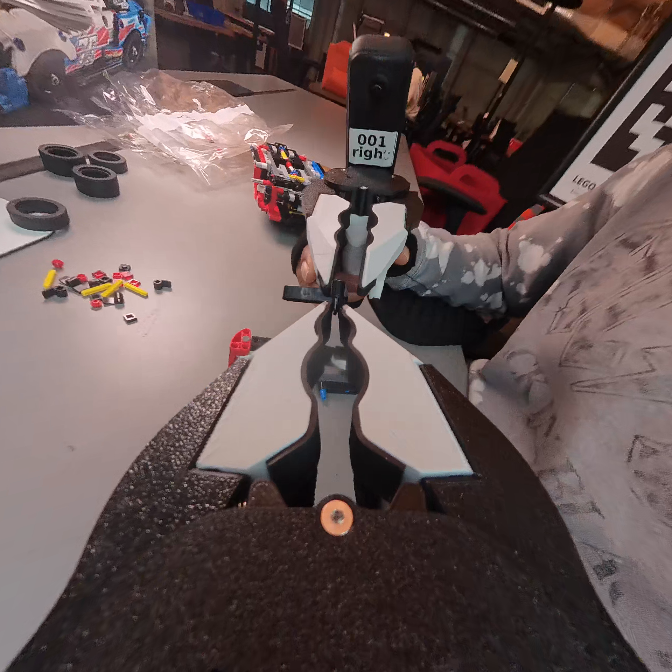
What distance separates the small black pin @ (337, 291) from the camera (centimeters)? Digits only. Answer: 15.4
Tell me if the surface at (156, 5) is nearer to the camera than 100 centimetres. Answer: No.
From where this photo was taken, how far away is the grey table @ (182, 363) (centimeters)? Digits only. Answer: 23.6
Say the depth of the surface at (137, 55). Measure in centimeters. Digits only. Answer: 48.4
